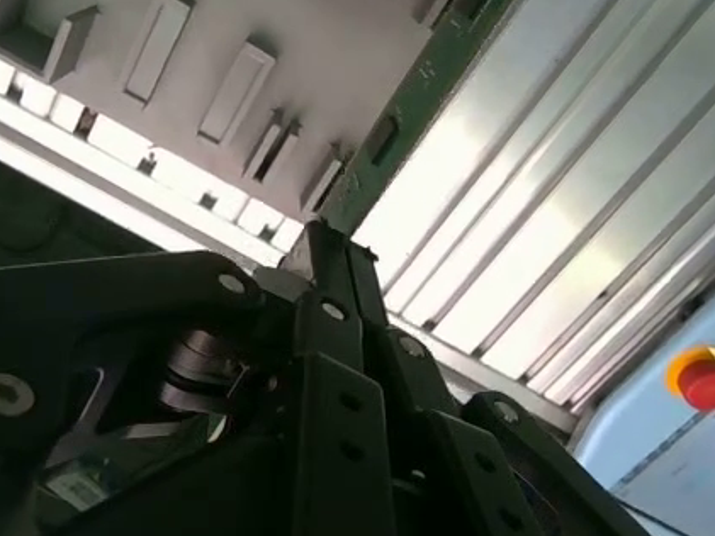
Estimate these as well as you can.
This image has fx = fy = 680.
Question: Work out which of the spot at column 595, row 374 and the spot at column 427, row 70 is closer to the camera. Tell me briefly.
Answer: The closer one is the spot at column 427, row 70.

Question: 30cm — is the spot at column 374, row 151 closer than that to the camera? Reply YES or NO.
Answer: YES.

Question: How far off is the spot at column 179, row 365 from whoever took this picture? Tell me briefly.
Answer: Somewhere near 10.9cm.

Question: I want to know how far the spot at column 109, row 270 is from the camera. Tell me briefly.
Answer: It's 10.0cm away.

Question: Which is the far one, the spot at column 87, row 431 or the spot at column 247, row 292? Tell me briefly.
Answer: The spot at column 247, row 292, it's more distant.

